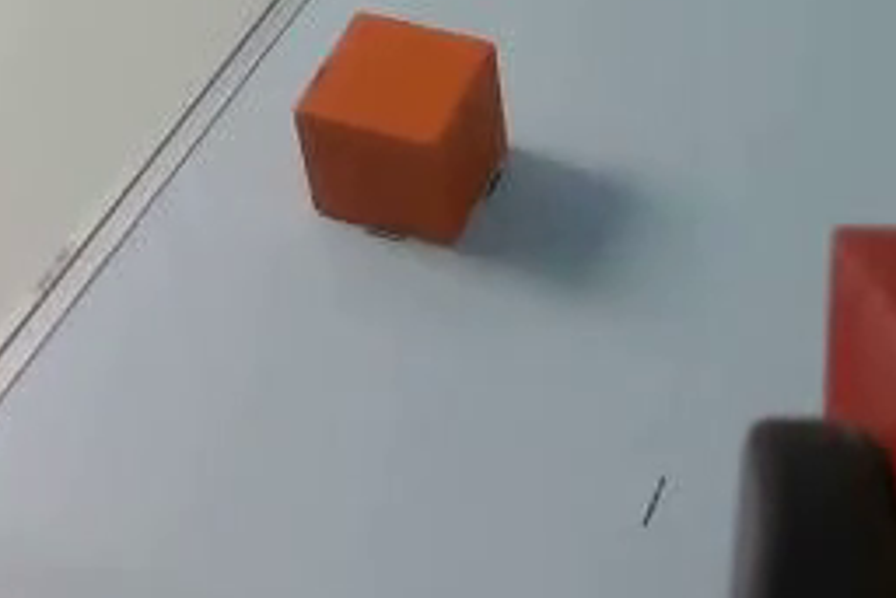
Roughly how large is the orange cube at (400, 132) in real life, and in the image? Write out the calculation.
Actual size: about 6.9 cm
Edges: (377, 230), (426, 26)
Apparent size = sqrt((426 - 377)^2 + (230 - 26)^2) = 210 px
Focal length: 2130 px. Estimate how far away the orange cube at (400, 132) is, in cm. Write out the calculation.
Depth = focal length * actual size / apparent size = 2130 * 6.9 / 210 = 70.0 cm
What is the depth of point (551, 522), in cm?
62.2
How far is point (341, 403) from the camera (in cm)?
65.6
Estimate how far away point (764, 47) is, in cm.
75.8
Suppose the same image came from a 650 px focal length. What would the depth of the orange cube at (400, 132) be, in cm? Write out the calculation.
Depth = focal length * actual size / apparent size = 650 * 6.9 / 210 = 21.4 cm
